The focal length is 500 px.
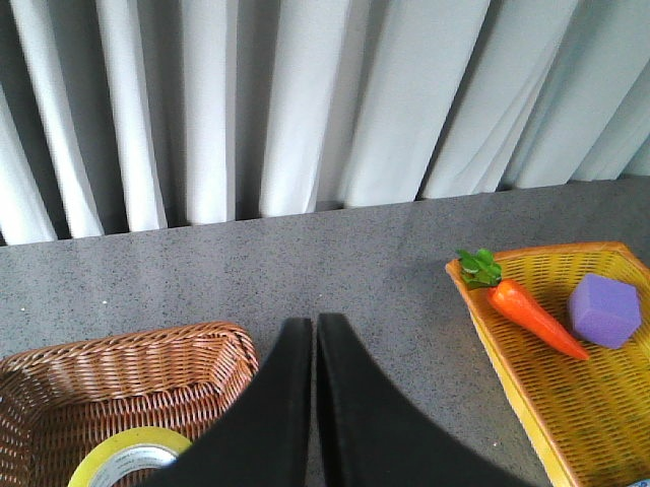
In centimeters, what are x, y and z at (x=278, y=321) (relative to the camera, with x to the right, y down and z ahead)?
(-5.7, 12.3, 61.2)

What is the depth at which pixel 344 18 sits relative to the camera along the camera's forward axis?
1.723ft

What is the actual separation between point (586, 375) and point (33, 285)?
66.2 centimetres

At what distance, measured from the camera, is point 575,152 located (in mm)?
847

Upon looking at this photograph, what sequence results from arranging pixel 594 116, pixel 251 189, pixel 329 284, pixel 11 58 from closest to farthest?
pixel 11 58, pixel 329 284, pixel 251 189, pixel 594 116

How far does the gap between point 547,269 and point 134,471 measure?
0.54 m

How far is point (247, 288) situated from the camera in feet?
2.10

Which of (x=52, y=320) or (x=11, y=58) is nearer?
(x=11, y=58)

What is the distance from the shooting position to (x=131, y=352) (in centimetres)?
48.7

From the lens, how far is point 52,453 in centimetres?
45.5

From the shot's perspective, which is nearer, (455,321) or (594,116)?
(455,321)

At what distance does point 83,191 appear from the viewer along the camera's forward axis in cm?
60.8

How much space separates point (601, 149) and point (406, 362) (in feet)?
1.85

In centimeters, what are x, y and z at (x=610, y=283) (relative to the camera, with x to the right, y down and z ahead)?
(35.5, 7.8, 62.5)

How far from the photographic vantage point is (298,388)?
8.0cm

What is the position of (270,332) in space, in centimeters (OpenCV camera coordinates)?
(-6.6, 13.4, 59.8)

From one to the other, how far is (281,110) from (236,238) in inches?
7.71

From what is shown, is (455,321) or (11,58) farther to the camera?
(455,321)

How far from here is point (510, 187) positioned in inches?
34.72

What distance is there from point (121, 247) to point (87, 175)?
0.344ft

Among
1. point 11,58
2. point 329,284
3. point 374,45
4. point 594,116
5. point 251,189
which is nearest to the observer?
point 11,58

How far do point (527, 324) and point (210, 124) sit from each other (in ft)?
1.48

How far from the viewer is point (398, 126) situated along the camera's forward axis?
26.88 inches
